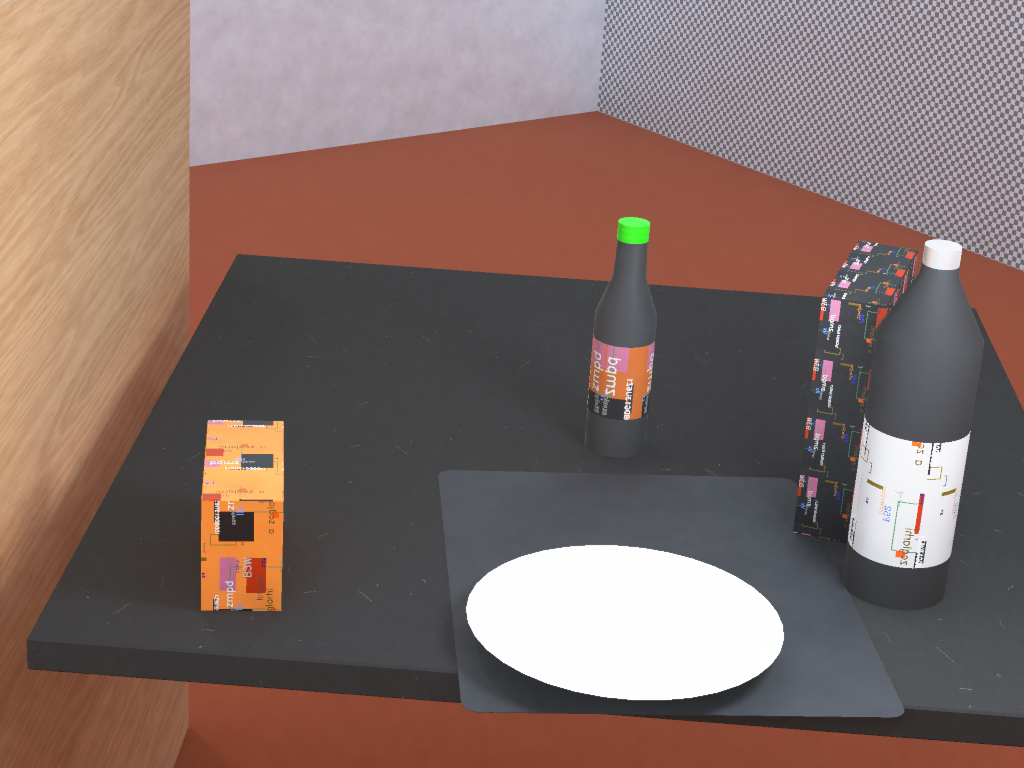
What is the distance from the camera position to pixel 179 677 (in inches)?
63.42

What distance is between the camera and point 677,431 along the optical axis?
206.4 centimetres

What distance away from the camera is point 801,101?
5279mm

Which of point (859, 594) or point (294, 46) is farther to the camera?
point (294, 46)

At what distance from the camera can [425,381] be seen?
2146 mm

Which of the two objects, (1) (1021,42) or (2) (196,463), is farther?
(1) (1021,42)

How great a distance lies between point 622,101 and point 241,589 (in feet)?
14.226

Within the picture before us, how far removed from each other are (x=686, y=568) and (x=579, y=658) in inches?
6.55

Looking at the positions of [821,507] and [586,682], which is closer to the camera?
[586,682]

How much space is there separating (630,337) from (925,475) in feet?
1.199

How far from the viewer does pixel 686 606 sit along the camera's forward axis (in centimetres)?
170.6

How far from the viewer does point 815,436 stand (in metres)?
1.822

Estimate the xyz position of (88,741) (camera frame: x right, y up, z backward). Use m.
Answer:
(-0.442, -0.373, -2.137)

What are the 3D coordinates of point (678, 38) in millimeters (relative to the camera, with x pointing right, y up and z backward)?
(456, 947, -5610)

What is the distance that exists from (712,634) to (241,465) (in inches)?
16.15

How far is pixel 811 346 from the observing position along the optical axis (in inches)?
91.07

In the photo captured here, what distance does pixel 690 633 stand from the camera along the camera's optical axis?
1.667 meters
